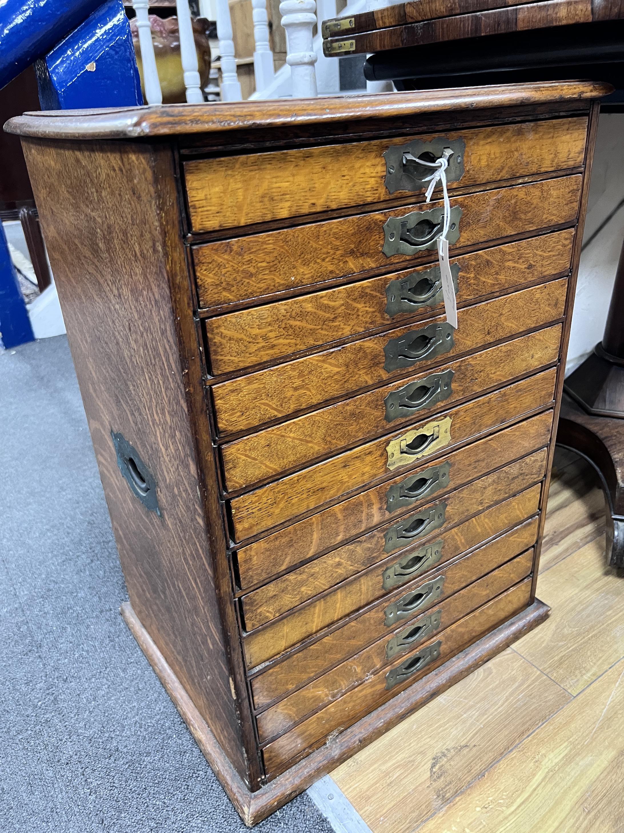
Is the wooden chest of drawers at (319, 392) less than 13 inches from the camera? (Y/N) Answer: N
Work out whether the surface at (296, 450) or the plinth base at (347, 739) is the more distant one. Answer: The plinth base at (347, 739)
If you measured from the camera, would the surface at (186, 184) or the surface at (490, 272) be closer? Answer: The surface at (186, 184)
